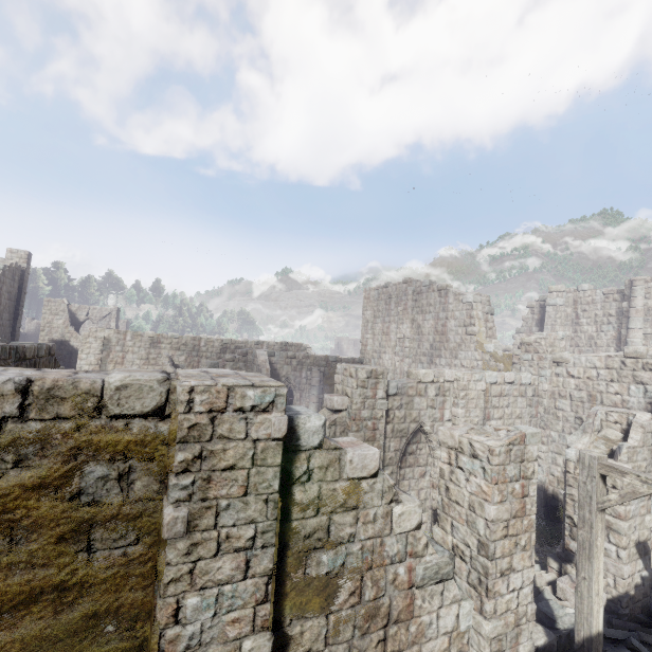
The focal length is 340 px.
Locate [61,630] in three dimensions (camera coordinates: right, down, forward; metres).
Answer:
(-2.75, 3.18, 3.47)

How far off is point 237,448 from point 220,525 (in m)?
0.89

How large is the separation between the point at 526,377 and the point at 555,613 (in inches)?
350

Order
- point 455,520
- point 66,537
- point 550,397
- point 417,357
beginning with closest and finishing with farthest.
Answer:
point 66,537 → point 455,520 → point 550,397 → point 417,357

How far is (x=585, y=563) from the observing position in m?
5.86

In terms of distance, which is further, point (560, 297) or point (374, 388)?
point (560, 297)

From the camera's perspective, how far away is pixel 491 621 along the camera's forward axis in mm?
5967

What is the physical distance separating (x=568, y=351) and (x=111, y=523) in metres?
27.3

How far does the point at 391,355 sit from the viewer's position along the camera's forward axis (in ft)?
84.4

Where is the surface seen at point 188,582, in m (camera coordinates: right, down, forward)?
(-1.54, 2.89, 3.76)

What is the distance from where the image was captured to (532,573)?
6516 millimetres

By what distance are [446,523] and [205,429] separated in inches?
223

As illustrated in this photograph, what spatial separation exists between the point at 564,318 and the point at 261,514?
26.2m

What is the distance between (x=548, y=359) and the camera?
1515cm

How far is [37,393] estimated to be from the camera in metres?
3.48

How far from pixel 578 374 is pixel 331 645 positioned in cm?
1433

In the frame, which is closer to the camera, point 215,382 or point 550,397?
point 215,382

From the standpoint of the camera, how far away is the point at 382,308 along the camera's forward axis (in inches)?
1072

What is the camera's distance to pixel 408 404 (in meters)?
12.0

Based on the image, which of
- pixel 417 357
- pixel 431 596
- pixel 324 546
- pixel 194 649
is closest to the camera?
pixel 194 649

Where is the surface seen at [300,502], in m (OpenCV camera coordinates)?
(-0.36, 2.49, 4.73)

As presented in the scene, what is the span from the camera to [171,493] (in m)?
3.71

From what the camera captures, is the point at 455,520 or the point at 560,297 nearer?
the point at 455,520
